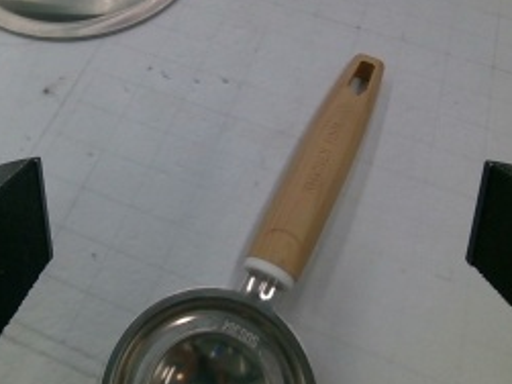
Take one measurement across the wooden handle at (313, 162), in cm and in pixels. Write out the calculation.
Actual size ≈ 2.2 cm
Endpoints: (295, 154), (343, 177)
Size in pixels = √((343 − 295)² + (177 − 154)²) = 53 px
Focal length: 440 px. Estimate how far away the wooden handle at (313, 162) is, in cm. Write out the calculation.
Depth = focal length × actual size / size in pixels = 440 × 2.2 / 53 = 18.3 cm
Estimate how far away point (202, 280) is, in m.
0.18
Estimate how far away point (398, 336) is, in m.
0.17
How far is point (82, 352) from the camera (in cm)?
16.6
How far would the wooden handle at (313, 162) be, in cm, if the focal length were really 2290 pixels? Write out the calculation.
Depth = focal length × actual size / size in pixels = 2290 × 2.2 / 53 = 95.1 cm
